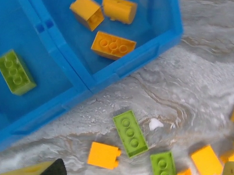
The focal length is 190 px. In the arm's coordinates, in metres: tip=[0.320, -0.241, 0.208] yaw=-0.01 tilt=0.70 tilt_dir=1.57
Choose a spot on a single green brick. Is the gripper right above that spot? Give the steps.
Single green brick: at (14, 73)
Going straight down, the gripper lands at: (143, 157)
Gap right in the image ≈ -0.200 m
Gap up in the image ≈ 0.126 m
Image right, in the arm's axes = (cos(yaw), sin(yaw)) = (cos(-0.01), sin(-0.01)) = (1.000, -0.010)
Image up, in the arm's axes = (-sin(yaw), cos(yaw)) = (0.010, 1.000)
Move = gap right × image right + gap up × image up = -0.200 × (1.000, -0.010) + 0.126 × (0.010, 1.000) = (-0.199, 0.128) m
New position = tip + move = (0.320, -0.241) + (-0.199, 0.128) = (0.121, -0.113) m
Distance to move = √((-0.199)² + 0.128²) = 0.237 m
Lined up (within 0.02 m)? 0.237 ≥ 0.02, so no
